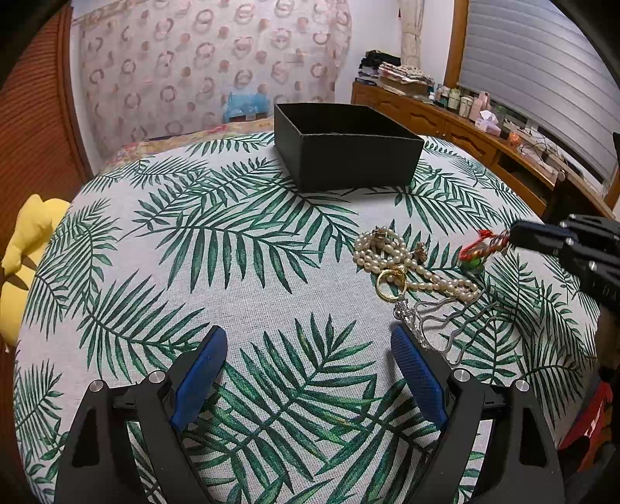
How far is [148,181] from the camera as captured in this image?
8.73 inches

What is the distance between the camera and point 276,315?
0.432ft

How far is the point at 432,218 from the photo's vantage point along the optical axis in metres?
0.203

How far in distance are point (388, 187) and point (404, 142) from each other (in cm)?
5.3

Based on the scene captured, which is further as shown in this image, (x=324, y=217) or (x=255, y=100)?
(x=255, y=100)

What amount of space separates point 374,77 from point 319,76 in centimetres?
47.4

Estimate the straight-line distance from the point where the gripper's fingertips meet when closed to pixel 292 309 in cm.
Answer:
1.4

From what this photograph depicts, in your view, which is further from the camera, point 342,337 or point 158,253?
point 158,253

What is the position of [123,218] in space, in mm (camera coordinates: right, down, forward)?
(-183, -44, 178)

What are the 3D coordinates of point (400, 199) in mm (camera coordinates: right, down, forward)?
(90, -64, 218)

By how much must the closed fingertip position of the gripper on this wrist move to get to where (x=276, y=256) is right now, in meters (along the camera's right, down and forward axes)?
(-0.022, -0.040, 0.029)

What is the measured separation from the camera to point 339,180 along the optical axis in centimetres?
20.8

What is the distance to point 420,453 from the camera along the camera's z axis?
82 millimetres

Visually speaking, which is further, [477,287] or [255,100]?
[255,100]

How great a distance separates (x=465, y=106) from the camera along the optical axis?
1.093m

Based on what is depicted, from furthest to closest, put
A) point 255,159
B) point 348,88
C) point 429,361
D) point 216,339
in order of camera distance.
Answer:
1. point 348,88
2. point 255,159
3. point 216,339
4. point 429,361

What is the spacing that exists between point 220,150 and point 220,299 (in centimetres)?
22.6

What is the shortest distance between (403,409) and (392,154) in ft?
0.673

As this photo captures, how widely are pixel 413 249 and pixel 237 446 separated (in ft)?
0.572

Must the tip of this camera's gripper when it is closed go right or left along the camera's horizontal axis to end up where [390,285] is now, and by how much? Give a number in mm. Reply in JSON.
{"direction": "right", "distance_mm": 53}

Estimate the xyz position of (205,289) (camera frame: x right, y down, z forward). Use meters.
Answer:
(-0.065, 0.016, 0.139)

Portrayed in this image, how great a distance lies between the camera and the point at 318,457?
8.3cm

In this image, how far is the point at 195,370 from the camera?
0.079m

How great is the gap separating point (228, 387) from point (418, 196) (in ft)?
0.785

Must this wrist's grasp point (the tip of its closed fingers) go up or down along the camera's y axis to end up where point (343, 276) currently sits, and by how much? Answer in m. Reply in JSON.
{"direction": "up", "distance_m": 0.027}

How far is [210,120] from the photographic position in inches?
63.33

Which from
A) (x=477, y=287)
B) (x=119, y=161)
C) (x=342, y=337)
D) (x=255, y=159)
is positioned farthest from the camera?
(x=119, y=161)
